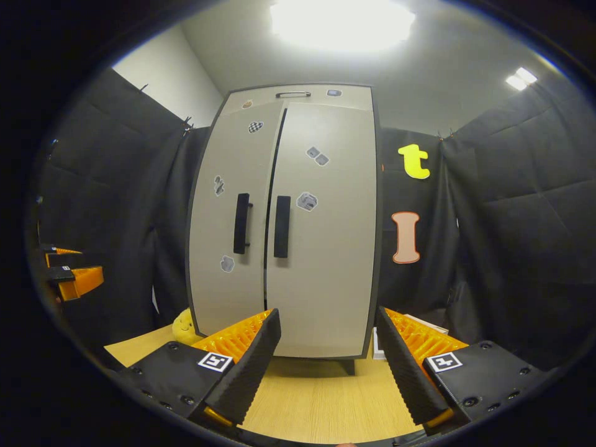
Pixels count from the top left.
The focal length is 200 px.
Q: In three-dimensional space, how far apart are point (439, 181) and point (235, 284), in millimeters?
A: 1215 millimeters
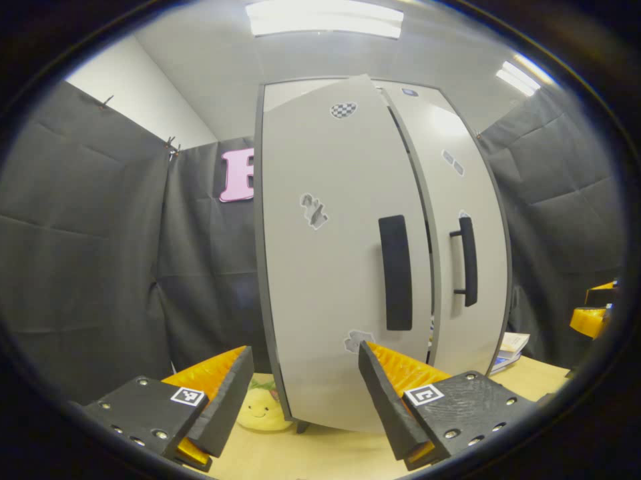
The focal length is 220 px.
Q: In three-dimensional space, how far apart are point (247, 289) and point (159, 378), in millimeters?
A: 690 millimeters
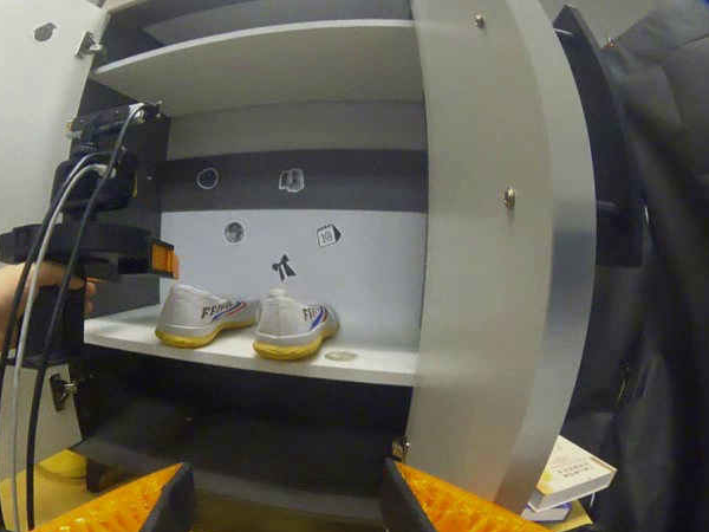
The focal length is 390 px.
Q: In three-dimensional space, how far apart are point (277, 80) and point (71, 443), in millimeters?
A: 727 millimeters
